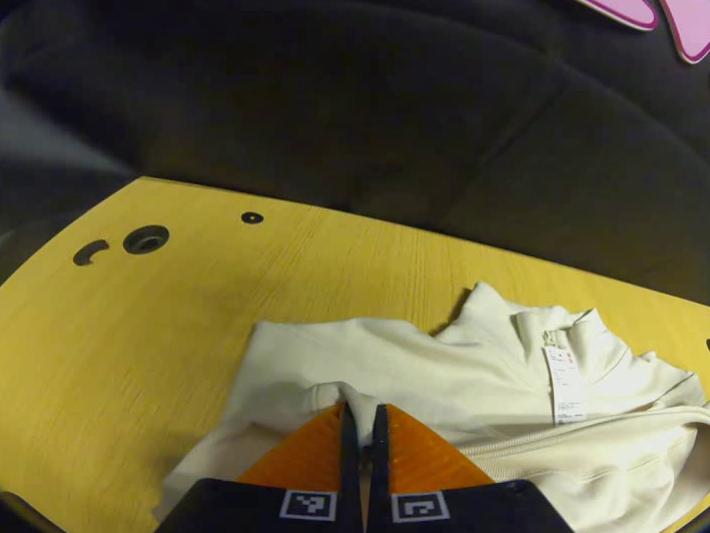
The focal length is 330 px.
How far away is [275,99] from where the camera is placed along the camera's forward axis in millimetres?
258

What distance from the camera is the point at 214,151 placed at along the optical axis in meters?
0.328

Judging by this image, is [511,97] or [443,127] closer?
[511,97]

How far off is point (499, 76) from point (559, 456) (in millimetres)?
325

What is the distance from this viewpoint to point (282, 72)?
0.233 meters

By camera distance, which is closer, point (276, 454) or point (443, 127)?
point (276, 454)

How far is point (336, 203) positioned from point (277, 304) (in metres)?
0.166

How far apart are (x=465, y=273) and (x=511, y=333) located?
97 mm

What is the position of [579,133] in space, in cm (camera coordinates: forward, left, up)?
(21.3, -20.1, 13.7)

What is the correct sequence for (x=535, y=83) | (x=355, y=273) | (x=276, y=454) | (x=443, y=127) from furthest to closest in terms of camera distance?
1. (x=355, y=273)
2. (x=443, y=127)
3. (x=535, y=83)
4. (x=276, y=454)

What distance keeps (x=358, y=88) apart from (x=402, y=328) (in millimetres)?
229

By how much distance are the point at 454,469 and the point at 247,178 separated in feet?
1.241

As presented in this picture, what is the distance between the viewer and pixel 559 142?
8.99 inches

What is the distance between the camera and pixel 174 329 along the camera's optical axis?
0.223 m

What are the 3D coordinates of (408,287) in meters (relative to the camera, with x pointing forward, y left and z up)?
(0.297, -0.050, -0.022)

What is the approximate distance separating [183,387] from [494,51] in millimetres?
363

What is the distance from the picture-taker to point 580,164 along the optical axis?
23.9 cm

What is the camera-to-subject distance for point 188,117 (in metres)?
0.286

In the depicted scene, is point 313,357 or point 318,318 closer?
point 313,357

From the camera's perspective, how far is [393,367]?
21.5cm

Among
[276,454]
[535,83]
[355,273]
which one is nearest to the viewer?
[276,454]

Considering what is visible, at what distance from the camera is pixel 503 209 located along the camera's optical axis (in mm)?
314

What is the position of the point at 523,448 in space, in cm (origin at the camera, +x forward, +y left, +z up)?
(15.3, -10.6, -13.3)
